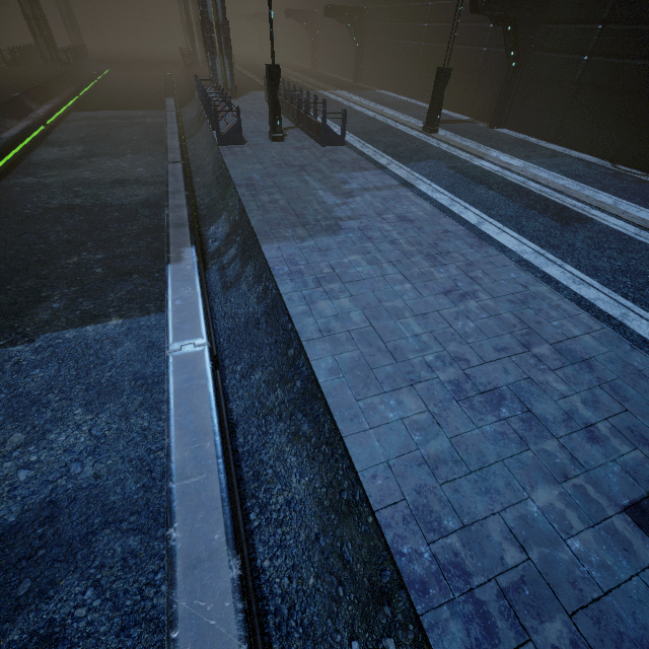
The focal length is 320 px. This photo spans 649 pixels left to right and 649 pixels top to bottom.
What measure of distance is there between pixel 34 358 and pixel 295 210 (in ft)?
20.8

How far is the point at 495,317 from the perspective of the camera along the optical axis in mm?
5543

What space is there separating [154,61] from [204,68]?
34.2 feet

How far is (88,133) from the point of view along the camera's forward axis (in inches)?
690

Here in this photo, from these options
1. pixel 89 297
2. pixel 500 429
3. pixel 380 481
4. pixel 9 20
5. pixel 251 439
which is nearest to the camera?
pixel 380 481

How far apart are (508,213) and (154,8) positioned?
257ft

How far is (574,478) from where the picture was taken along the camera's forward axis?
11.7 ft

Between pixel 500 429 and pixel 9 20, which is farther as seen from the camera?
pixel 9 20

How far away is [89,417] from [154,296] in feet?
10.2

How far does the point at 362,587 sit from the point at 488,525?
1375 mm

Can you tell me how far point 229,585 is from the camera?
10.0 ft

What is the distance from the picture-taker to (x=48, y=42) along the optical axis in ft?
97.7

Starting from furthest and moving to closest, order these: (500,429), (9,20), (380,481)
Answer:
(9,20) > (500,429) > (380,481)

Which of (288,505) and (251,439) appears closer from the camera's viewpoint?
(288,505)

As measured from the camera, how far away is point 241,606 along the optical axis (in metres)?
2.95

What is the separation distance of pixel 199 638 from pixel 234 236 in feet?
25.5

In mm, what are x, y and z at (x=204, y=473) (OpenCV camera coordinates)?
(-1411, 1745, 3811)

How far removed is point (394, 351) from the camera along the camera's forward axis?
4.88 metres

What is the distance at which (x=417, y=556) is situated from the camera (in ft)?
9.77

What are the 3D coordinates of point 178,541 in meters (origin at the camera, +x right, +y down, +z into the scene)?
(-1.48, 2.20, 3.30)

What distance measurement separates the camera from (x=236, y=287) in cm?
727

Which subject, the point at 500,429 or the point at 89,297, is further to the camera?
the point at 89,297

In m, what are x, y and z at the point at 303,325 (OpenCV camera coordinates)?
(-0.34, 0.01, 5.24)
